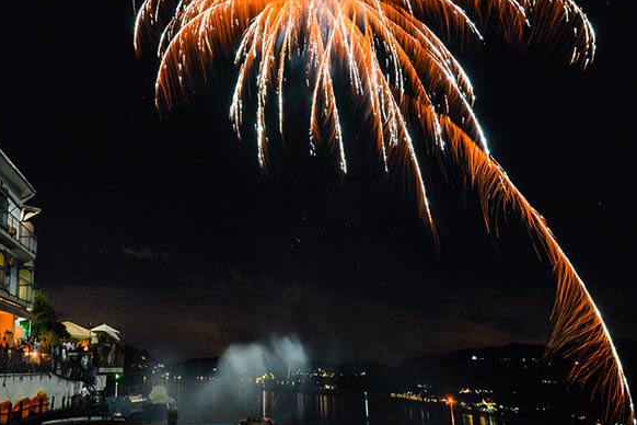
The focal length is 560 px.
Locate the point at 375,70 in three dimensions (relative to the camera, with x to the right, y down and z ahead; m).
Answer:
(1.59, -3.95, 15.92)

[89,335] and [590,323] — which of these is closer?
[590,323]

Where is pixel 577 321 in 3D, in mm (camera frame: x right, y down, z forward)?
(5860, 2474, 12908)

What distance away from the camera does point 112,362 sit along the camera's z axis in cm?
6246

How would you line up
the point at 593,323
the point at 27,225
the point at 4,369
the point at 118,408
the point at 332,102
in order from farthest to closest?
the point at 118,408, the point at 27,225, the point at 4,369, the point at 332,102, the point at 593,323

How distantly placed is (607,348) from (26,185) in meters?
41.3

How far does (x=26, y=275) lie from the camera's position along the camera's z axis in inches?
1703

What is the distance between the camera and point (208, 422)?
70665 millimetres

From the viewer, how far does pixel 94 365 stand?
57238mm

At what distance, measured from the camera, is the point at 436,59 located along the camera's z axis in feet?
53.4

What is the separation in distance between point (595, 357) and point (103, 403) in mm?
45764

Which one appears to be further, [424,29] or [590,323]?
[424,29]

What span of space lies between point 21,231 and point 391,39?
33.6 m

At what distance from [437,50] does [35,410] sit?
106 ft

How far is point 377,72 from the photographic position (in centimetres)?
1592

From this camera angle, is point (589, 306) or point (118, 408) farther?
point (118, 408)

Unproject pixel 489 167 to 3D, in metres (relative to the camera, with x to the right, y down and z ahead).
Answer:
(4.47, -1.18, 14.94)

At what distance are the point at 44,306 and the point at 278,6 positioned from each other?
41.5 metres

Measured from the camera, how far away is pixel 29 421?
30.9 metres

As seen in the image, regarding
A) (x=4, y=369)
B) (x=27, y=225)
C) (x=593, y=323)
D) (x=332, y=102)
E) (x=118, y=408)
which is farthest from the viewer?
(x=118, y=408)

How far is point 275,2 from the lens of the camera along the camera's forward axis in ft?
56.0

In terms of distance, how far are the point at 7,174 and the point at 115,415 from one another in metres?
20.9

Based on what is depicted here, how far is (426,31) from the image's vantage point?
55.9ft
